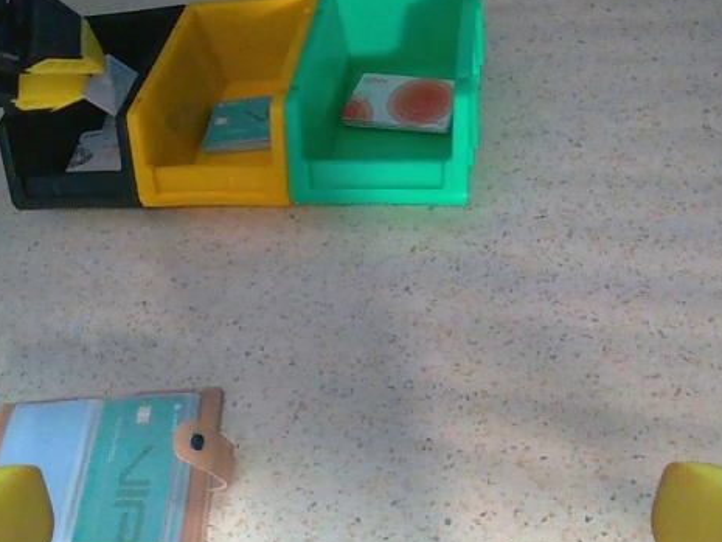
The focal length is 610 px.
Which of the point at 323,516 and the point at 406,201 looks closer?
the point at 323,516

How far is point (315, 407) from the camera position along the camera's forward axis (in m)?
0.36

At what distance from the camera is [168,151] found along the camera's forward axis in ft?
1.52

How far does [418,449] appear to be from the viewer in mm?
334

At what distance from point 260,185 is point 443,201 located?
12.6 cm

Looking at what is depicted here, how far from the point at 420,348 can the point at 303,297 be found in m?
0.09

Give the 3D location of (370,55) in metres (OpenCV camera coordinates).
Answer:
(0.008, -0.178, 0.501)

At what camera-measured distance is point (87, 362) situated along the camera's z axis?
41.2 centimetres

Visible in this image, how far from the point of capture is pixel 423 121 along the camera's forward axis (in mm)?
459

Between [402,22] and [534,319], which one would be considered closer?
[534,319]

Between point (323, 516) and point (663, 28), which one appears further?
point (663, 28)

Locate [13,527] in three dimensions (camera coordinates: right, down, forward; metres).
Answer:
(-0.049, 0.036, 0.083)

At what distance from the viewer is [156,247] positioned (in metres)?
0.46

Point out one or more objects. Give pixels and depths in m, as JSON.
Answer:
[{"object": "green card", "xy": [129, 497], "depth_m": 0.339}, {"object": "yellow bin", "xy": [215, 179], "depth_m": 0.429}, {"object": "green bin", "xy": [378, 179], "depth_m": 0.401}, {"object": "black bin", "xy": [59, 187], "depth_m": 0.465}, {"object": "card holder", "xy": [204, 513], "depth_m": 0.332}]

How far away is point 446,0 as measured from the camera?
457 mm

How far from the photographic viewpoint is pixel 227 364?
15.31 inches

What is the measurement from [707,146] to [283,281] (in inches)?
11.81

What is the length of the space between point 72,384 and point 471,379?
26.5cm
